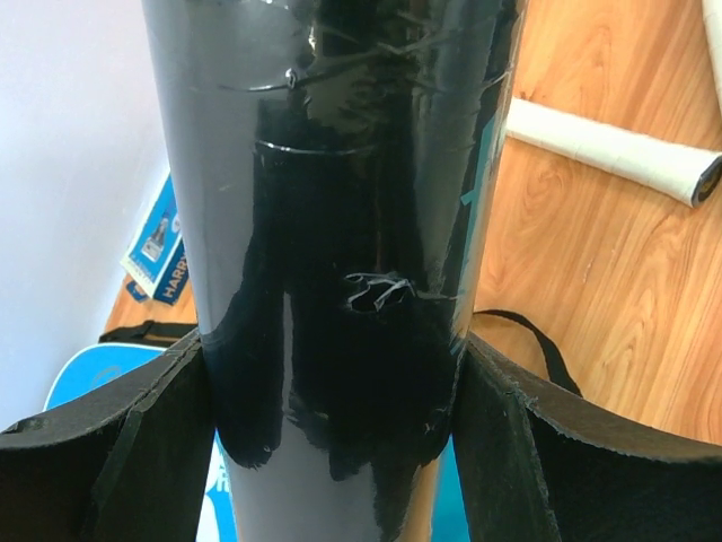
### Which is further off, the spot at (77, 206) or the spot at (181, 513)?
The spot at (77, 206)

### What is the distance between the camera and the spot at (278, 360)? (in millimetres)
About 101 millimetres

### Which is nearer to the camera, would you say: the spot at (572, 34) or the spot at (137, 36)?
The spot at (572, 34)

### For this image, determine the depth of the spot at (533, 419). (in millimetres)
About 84 millimetres

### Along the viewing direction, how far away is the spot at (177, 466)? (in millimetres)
About 98 millimetres

